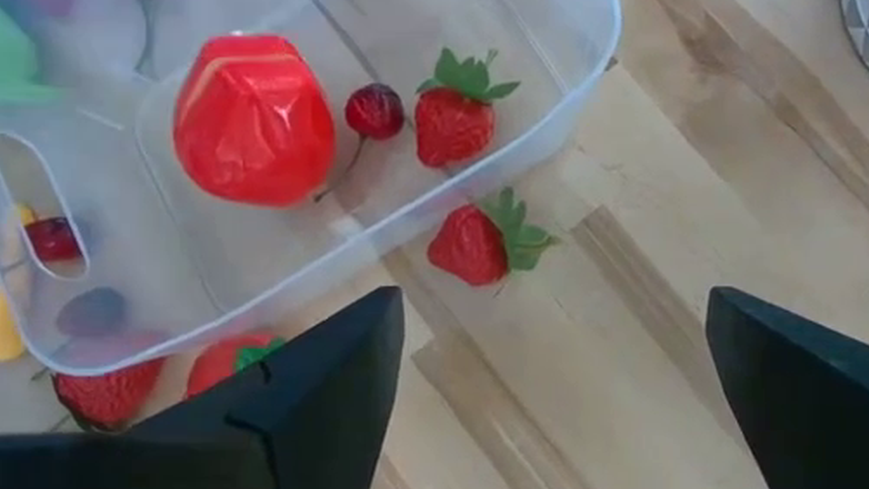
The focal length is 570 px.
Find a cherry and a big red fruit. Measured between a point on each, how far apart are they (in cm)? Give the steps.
Cherry: at (375, 110), depth ≈ 22.6 cm
Big red fruit: at (252, 117), depth ≈ 19.1 cm
Offset in the image plane ≈ 3.4 cm
Depth offset = 22.6 − 19.1 = 3.5 cm
Total distance = √(offset in the image plane² + depth offset²) = √(3.4² + 3.5²) = 4.9 cm
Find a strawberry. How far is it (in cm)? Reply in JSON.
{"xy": [457, 108], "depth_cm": 21.4}
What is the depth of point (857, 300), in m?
0.221
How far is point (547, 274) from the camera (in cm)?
23.2
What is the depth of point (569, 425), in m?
0.222
